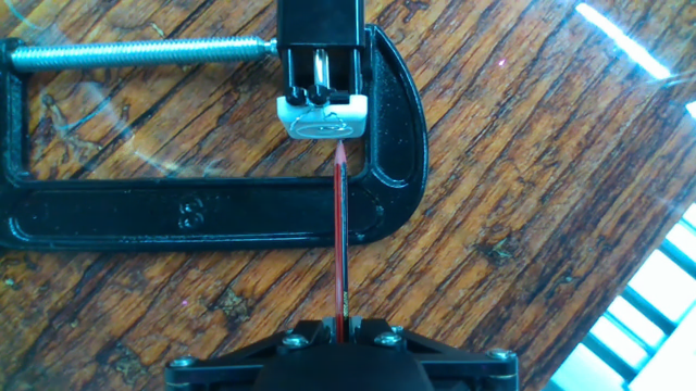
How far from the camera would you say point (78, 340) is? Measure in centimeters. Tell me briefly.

Maybe 31.8 centimetres.

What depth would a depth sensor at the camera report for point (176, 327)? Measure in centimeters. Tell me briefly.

That's 31.8 centimetres.

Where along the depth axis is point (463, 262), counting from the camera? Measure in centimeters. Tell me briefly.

Point (463, 262) sits about 31.9 centimetres away.

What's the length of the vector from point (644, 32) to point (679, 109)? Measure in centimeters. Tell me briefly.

Close to 5.6 centimetres.

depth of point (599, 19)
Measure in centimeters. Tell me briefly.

About 32.8 centimetres.

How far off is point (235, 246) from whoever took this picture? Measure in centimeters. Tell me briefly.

Roughly 31.1 centimetres from the viewpoint.

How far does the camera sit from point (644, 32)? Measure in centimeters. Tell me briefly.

Maybe 32.8 centimetres.

